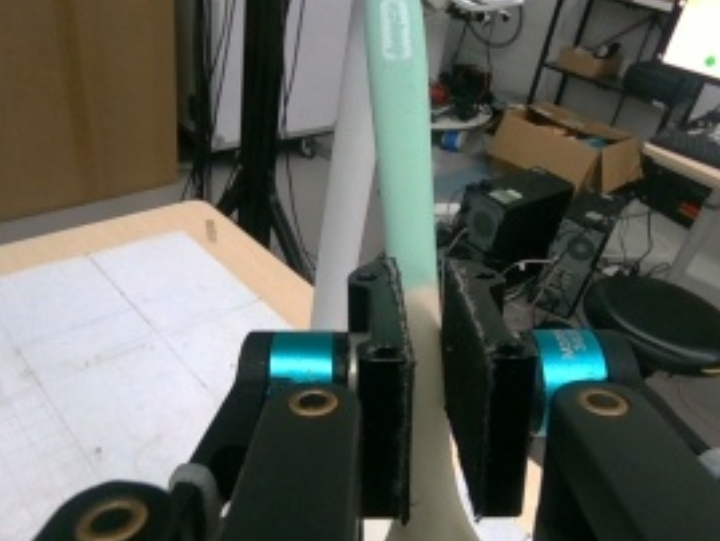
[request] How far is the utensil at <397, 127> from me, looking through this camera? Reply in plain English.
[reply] The utensil at <397, 127> lies at roughly 4.7 inches from the camera.
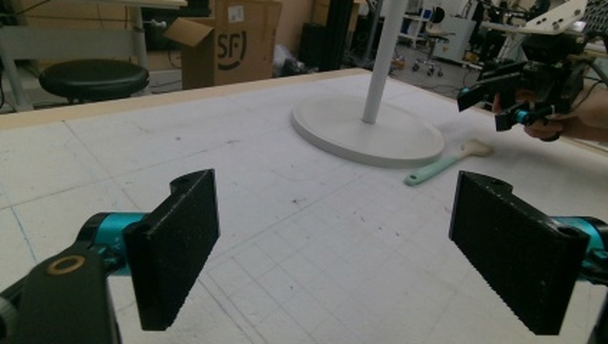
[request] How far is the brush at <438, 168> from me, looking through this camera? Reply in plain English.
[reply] The brush at <438, 168> lies at roughly 14.4 inches from the camera.
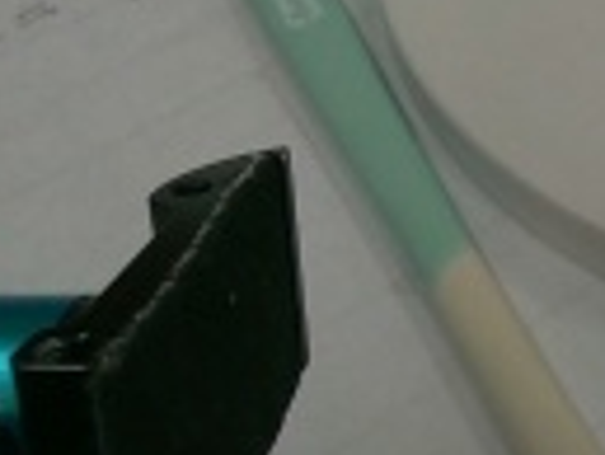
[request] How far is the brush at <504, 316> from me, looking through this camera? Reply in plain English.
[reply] The brush at <504, 316> lies at roughly 5.8 inches from the camera.
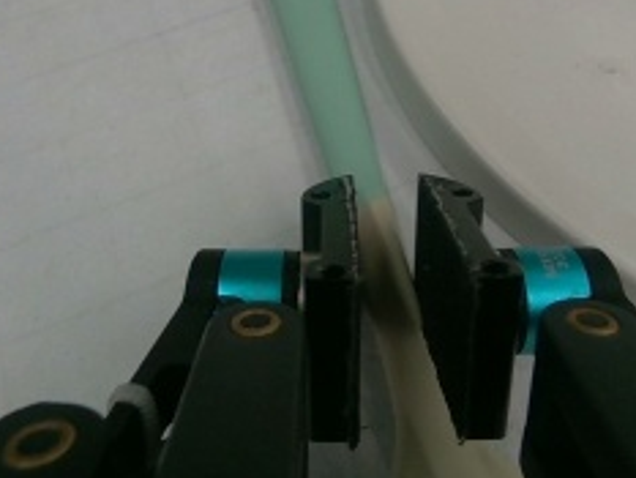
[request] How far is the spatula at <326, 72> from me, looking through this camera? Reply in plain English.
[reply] The spatula at <326, 72> lies at roughly 4.8 inches from the camera.
